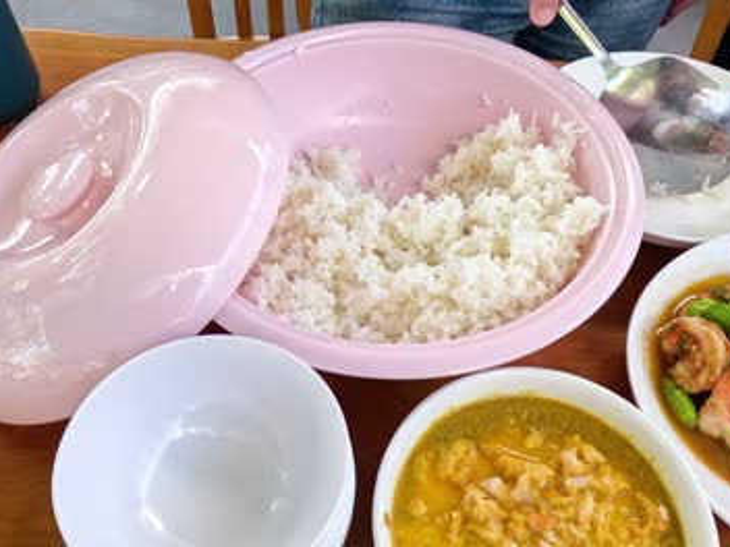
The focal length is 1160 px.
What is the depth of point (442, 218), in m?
0.716
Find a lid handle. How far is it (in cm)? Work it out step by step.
Location: (59, 187)
Edge pixels: (25, 214), (90, 158)
Size in pixels = sqrt((90 - 25)^2 + (214 - 158)^2) = 86 px
Physical size: about 4.5 cm
Depth = focal length * physical size / size in pixels = 1160 * 4.5 / 86 = 60.7 cm
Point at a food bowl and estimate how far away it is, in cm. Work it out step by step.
Location: (407, 144)
Edge pixels: (307, 36), (585, 318)
Size in pixels = sqrt((585 - 307)^2 + (318 - 36)^2) = 396 px
Physical size: about 26.0 cm
Depth = focal length * physical size / size in pixels = 1160 * 26.0 / 396 = 76.2 cm
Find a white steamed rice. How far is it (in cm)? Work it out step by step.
Location: (428, 241)
Edge pixels: (241, 286), (598, 204)
Size in pixels = sqrt((598 - 241)^2 + (286 - 204)^2) = 366 px
Physical size: about 22.1 cm
Depth = focal length * physical size / size in pixels = 1160 * 22.1 / 366 = 70.0 cm
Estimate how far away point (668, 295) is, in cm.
69.1
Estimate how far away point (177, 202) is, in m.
0.608
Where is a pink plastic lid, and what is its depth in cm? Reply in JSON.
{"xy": [104, 233], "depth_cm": 59.5}
